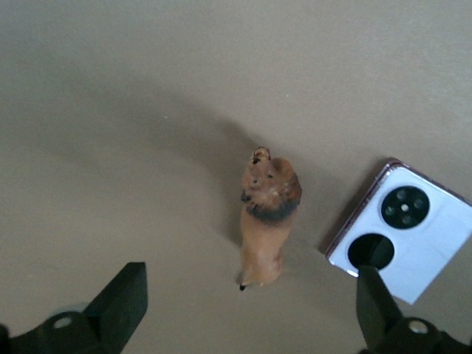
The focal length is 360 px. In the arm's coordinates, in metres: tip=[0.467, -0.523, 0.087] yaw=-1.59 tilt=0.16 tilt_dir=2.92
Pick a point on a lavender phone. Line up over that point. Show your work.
Lavender phone: pixel (407, 228)
Going straight down, the gripper lands at: (258, 247)
Offset right in the image ≈ 0.095 m
Offset up in the image ≈ -0.006 m, ignoring height (the point only appears above the landing spot because of the viewpoint)
Image right, in the arm's axes = (cos(yaw), sin(yaw)) = (cos(-1.59), sin(-1.59)) = (-0.019, -1.000)
Image up, in the arm's axes = (-sin(yaw), cos(yaw)) = (1.000, -0.019)
Move = offset right × image right + offset up × image up = 0.095 × (-0.019, -1.000) + (-0.006) × (1.000, -0.019) = (-0.008, -0.095) m
Target = tip + move = (0.467, -0.523) + (-0.008, -0.095) = (0.459, -0.618) m
Distance to move = √((-0.008)² + (-0.095)²) = 0.095 m
Lined up before moving (within 0.02 m)? 0.095 ≥ 0.02, so no
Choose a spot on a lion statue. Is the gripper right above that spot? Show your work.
Lion statue: pixel (268, 224)
Going straight down, the gripper lands at: (258, 247)
Offset right in the image ≈ 0.007 m
Offset up in the image ≈ 0.018 m
Image right, in the arm's axes = (cos(yaw), sin(yaw)) = (cos(-1.59), sin(-1.59)) = (-0.019, -1.000)
Image up, in the arm's axes = (-sin(yaw), cos(yaw)) = (1.000, -0.019)
Move = offset right × image right + offset up × image up = 0.007 × (-0.019, -1.000) + 0.018 × (1.000, -0.019) = (0.018, -0.007) m
Target = tip + move = (0.467, -0.523) + (0.018, -0.007) = (0.485, -0.530) m
Distance to move = √(0.018² + (-0.007)²) = 0.019 m
Lined up (within 0.02 m)? 0.019 < 0.02, so yes
